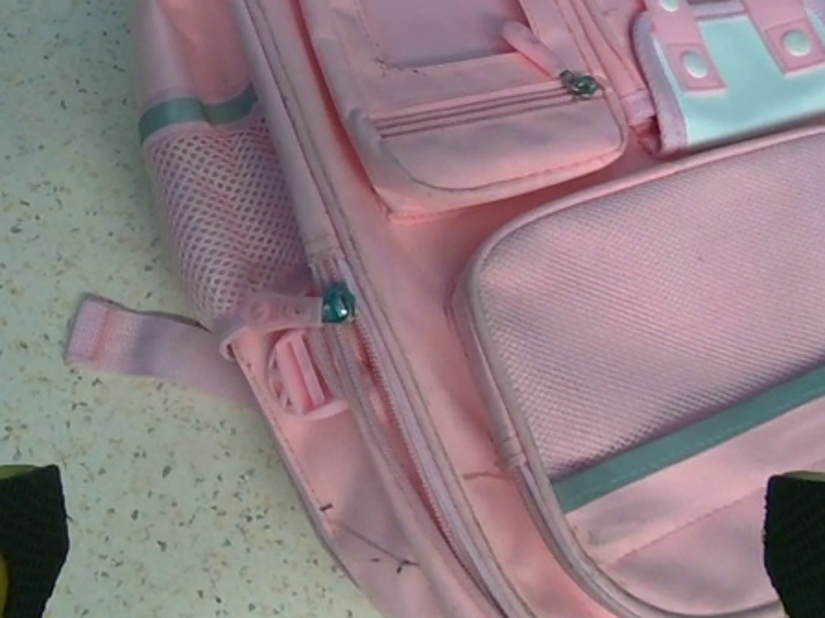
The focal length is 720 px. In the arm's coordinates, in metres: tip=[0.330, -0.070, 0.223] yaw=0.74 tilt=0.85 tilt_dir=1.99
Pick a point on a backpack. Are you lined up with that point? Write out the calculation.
Backpack: pixel (573, 238)
Spot straight below the gripper: (230, 488)
Offset right in the picture ≈ 0.102 m
Offset up in the picture ≈ 0.085 m
Picture right, in the arm's axes = (cos(yaw), sin(yaw)) = (cos(0.74), sin(0.74)) = (0.738, 0.674)
Picture up, in the arm's axes = (-sin(yaw), cos(yaw)) = (-0.674, 0.738)
Move = offset right × picture right + offset up × picture up = 0.102 × (0.738, 0.674) + 0.085 × (-0.674, 0.738) = (0.018, 0.131) m
Target = tip + move = (0.330, -0.070) + (0.018, 0.131) = (0.348, 0.061) m
Distance to move = √(0.018² + 0.131²) = 0.132 m
Lined up (within 0.02 m)? 0.132 ≥ 0.02, so no
